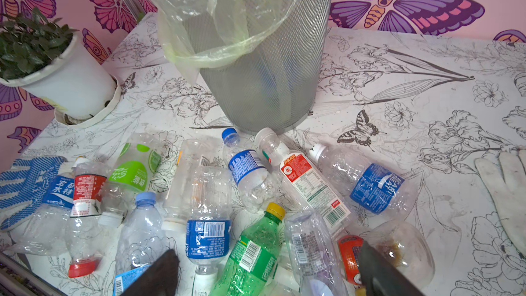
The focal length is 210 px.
1. distance from fingertips to the green bottle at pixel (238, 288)?
21.1 centimetres
